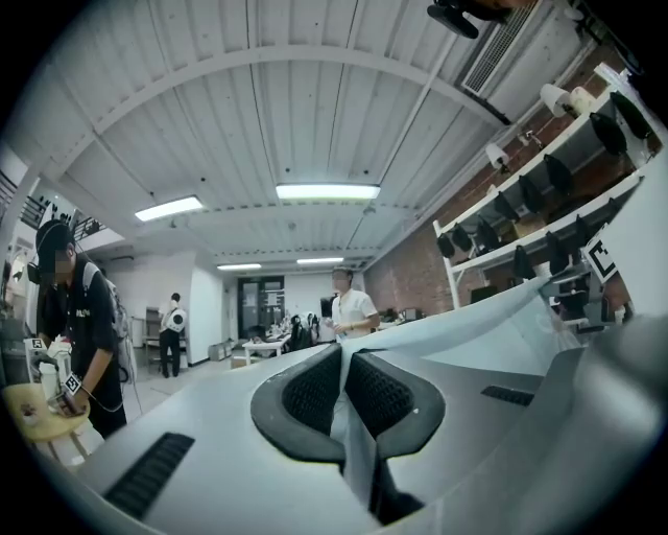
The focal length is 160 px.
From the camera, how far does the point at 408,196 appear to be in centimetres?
243.3

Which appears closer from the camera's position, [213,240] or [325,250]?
[213,240]

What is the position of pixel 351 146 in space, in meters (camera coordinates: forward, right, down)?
(1.520, 0.150, -1.334)

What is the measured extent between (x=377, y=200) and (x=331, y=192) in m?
1.097

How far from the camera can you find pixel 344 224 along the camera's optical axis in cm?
315.9

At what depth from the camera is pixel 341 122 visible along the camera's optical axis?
1.243m

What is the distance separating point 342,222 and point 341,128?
183.8cm

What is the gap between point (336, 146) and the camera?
59.51 inches

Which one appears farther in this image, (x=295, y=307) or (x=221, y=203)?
(x=295, y=307)

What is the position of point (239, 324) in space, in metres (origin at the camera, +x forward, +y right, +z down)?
(4.387, -3.113, 1.851)

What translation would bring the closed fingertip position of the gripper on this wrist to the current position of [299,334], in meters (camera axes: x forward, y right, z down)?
(2.456, -0.677, 1.135)

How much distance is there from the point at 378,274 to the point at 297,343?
296.6 centimetres

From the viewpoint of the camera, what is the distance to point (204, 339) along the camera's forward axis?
301.9 centimetres

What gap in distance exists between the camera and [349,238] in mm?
3804

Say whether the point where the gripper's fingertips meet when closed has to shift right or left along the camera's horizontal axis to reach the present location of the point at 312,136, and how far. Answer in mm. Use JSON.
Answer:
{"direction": "left", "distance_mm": 269}

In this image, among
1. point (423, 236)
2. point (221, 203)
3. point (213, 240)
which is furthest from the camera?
point (213, 240)

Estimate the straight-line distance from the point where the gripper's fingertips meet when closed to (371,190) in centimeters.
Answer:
190.2

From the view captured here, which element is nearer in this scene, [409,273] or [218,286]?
[409,273]

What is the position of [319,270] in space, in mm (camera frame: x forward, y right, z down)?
(4960, -564, 125)

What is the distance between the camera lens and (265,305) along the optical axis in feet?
14.617

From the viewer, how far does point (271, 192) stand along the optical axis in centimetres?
206.9

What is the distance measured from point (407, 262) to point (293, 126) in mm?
2996

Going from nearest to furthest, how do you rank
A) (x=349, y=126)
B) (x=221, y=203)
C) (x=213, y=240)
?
(x=349, y=126) → (x=221, y=203) → (x=213, y=240)

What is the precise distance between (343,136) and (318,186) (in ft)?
1.997

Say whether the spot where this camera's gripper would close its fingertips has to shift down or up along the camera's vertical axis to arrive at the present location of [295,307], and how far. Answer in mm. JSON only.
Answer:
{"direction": "down", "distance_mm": 1181}

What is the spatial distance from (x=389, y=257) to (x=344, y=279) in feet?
9.072

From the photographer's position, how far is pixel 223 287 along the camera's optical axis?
4.325 m
